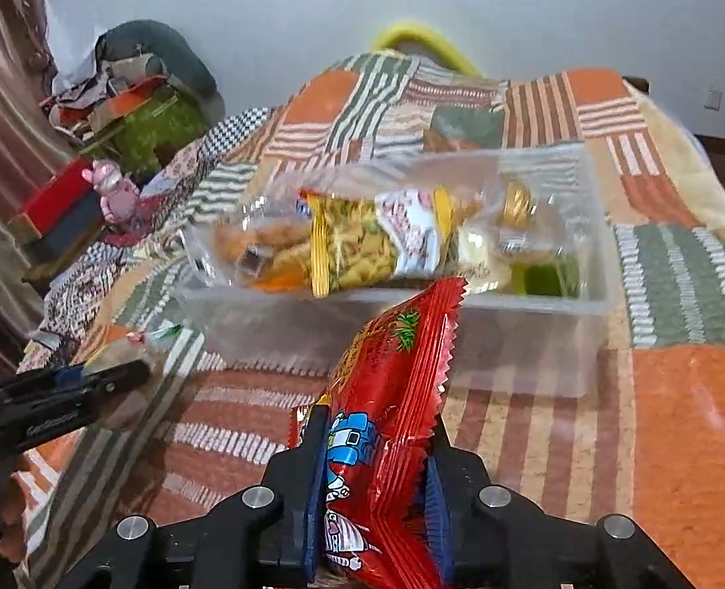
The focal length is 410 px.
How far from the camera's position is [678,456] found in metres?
0.14

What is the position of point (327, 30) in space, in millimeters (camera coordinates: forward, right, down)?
(1364, -141, -1030)

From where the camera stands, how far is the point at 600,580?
0.172 ft

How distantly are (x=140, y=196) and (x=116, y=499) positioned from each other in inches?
41.14

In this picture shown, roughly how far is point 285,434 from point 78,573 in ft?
0.59

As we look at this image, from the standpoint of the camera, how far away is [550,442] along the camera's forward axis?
17.6 cm

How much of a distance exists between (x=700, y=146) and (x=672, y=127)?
76 mm

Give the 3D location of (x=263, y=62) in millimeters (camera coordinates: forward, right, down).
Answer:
(1501, -414, -982)

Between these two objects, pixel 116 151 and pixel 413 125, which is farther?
pixel 116 151

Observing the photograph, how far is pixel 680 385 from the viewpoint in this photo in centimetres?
16.6

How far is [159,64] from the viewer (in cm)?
139.7

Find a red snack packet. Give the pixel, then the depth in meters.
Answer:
(389, 405), 0.099 meters

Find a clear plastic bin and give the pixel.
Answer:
[528, 339]

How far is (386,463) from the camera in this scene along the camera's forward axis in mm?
90

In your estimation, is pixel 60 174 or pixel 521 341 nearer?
pixel 521 341

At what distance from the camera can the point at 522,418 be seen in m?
0.19

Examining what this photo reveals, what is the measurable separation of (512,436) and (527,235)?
9.8 cm

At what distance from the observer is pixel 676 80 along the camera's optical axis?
1094 mm
